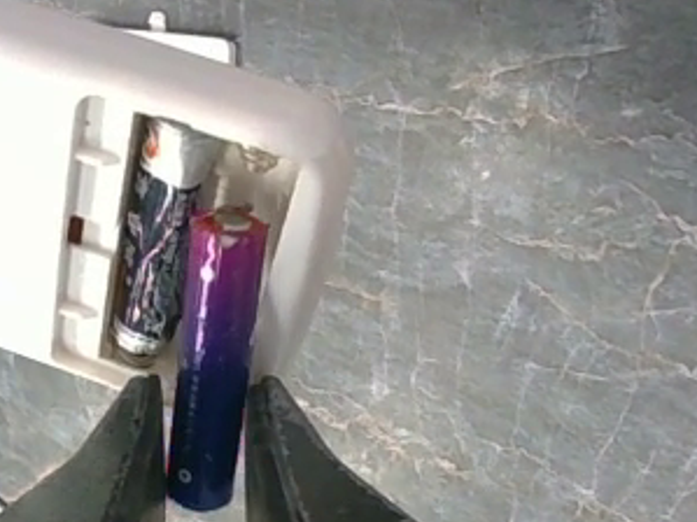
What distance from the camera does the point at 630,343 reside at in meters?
0.22

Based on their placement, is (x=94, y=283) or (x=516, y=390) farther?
(x=516, y=390)

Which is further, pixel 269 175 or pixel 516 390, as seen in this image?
pixel 516 390

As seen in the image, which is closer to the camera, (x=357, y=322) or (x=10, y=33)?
(x=10, y=33)

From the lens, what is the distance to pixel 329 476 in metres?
0.10

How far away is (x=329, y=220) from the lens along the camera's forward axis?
131 mm

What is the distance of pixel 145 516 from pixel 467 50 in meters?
0.14

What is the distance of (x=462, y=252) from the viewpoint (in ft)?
0.76

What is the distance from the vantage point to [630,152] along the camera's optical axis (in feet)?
0.67

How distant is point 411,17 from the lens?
0.22 meters

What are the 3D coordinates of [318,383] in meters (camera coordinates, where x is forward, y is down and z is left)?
(0.266, 0.032, 0.009)

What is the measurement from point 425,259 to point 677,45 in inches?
2.83

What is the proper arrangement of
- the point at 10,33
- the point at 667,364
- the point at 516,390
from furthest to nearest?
the point at 516,390, the point at 667,364, the point at 10,33

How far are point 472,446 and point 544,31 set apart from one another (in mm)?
100

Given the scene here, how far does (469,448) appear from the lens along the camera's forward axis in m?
0.25

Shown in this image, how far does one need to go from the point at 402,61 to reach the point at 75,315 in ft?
0.35

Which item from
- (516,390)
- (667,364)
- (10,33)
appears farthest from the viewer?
(516,390)

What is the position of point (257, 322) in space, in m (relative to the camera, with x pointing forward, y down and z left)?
(0.138, 0.009, 0.013)

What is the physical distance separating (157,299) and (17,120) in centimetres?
3.3

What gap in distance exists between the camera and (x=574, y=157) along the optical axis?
20.9 centimetres

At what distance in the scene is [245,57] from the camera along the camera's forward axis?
24.3 cm

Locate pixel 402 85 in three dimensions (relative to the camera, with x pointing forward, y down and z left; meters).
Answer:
(0.224, -0.038, -0.011)
